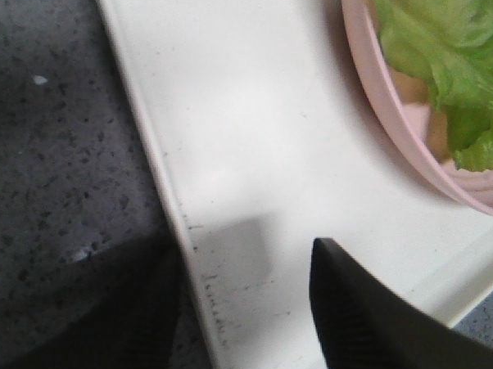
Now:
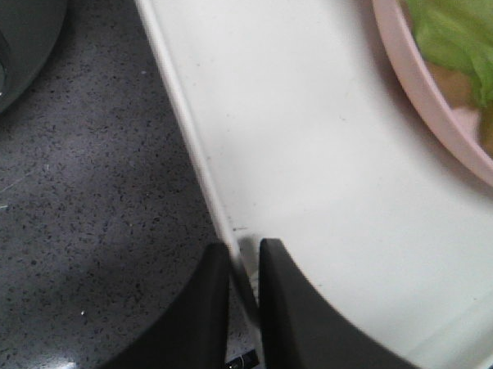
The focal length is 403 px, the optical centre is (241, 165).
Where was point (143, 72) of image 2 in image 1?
[40, 80]
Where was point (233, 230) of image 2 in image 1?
moved
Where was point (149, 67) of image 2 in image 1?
[57, 71]
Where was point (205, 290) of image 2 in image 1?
on the gripper
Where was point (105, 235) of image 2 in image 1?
out of view
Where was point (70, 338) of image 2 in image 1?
out of view
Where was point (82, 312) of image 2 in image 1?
out of view
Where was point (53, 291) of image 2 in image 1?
out of view
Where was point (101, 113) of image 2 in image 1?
out of view
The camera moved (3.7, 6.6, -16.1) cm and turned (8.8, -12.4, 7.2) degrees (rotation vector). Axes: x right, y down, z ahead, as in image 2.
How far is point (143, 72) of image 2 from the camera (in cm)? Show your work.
Same point in image 1: (40, 80)
Lens distortion: small
Without the rotation = (40, 80) rotated by (-8.8, 12.4, -7.2) degrees = (137, 165)
Parallax in y = 165 - 72 = 93 px
Pixels from centre = 165 - 165 = 0 px
Depth = (focal length * move down - pixels from centre * move ahead) / parallax = (403 * 6.6 - 0 * (-16.1)) / 93 = (2659.8 - 0) / 93 = 2659.8 / 93 = 28.6 cm
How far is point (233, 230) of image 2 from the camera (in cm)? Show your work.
Same point in image 1: it moved, so can't triangulate
Depth: about 13.6 cm
